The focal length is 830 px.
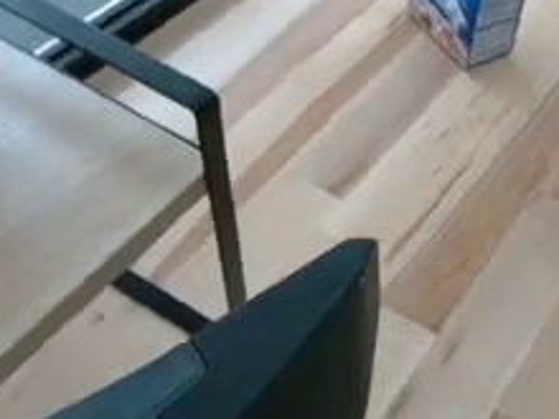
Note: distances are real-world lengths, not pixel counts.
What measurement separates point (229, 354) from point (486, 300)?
0.38 m

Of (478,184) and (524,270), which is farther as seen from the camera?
(478,184)

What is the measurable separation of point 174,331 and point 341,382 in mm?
356

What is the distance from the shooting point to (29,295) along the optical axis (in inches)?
11.13

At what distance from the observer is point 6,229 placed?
0.981 ft

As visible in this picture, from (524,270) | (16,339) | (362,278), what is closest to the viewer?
(362,278)

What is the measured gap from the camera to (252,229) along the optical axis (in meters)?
0.48

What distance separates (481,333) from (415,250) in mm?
62

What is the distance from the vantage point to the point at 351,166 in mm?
500

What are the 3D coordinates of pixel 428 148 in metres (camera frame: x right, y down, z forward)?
(0.091, -0.037, 0.506)

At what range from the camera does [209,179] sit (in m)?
0.31

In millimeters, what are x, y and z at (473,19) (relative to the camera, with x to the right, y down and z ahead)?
(123, -122, 512)

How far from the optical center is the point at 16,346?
27.4cm

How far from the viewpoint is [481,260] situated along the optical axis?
1.490ft

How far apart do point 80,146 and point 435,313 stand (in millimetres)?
206

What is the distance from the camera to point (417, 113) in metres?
0.53

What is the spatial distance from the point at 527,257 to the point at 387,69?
17.1cm

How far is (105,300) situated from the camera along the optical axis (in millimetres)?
455

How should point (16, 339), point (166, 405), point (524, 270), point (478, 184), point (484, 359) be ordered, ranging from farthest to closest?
point (478, 184), point (524, 270), point (484, 359), point (16, 339), point (166, 405)

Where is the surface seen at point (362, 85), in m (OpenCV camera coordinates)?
(0.054, -0.082, 0.544)

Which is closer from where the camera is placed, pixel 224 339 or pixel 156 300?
pixel 224 339

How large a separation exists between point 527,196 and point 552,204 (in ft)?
0.05

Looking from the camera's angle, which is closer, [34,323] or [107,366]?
[34,323]
